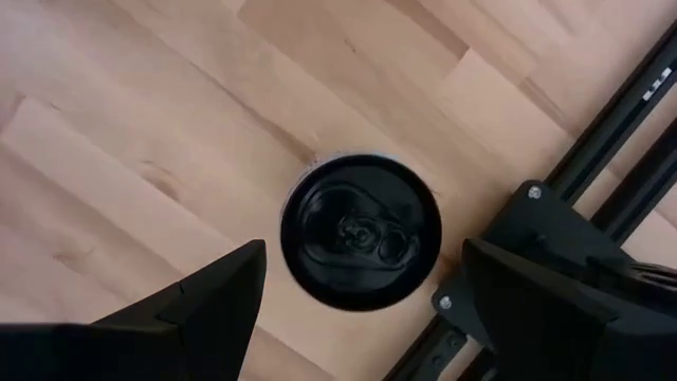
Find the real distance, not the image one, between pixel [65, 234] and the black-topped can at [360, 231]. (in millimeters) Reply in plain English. From pixel [65, 234] to the black-topped can at [360, 231] it is 258 mm.
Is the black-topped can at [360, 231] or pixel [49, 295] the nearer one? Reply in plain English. When the black-topped can at [360, 231] and pixel [49, 295] are compared by distance to the camera, the closer is the black-topped can at [360, 231].
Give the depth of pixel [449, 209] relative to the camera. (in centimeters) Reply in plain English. From the viewpoint of this photo, pixel [449, 209] is 27.8 cm away.
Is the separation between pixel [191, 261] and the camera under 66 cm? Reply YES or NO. YES
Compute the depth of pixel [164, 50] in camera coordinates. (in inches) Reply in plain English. The distance from the camera to pixel [164, 50] is 9.8 in.
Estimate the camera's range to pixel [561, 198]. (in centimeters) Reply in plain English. The camera sees pixel [561, 198] at a depth of 26.5 cm.
